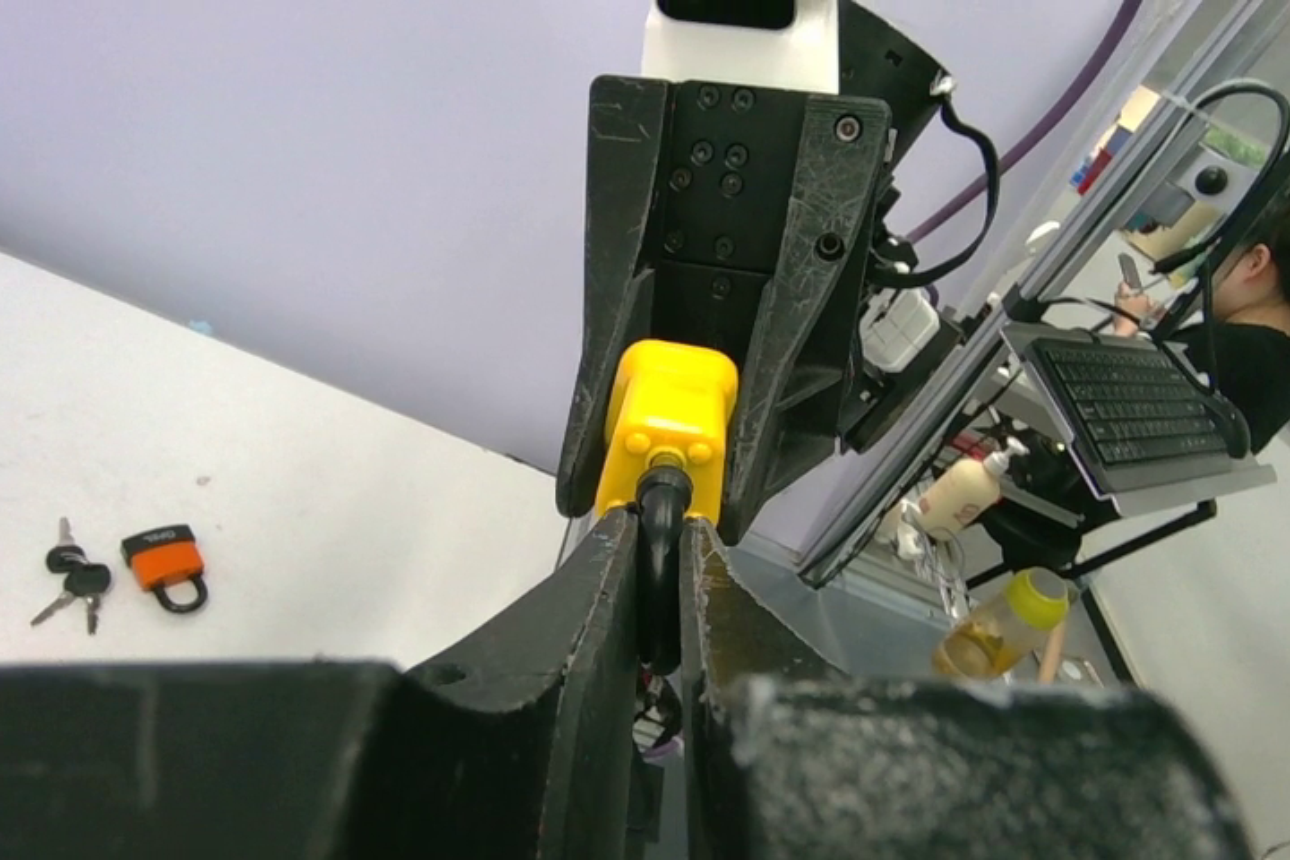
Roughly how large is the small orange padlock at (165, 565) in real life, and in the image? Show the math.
Actual size ≈ 6.9 cm
Endpoints: (152, 529), (183, 612)
Apparent size = √((183 − 152)² + (612 − 529)²) = 89 px
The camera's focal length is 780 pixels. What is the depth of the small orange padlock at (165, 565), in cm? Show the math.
Distance = focal length × actual size / apparent size = 780 × 6.9 / 89 = 60.5 cm
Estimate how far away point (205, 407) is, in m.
0.72
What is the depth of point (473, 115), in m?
0.70
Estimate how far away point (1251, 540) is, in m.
2.27
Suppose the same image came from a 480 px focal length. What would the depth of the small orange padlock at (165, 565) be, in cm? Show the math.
Distance = focal length × actual size / apparent size = 480 × 6.9 / 89 = 37.2 cm
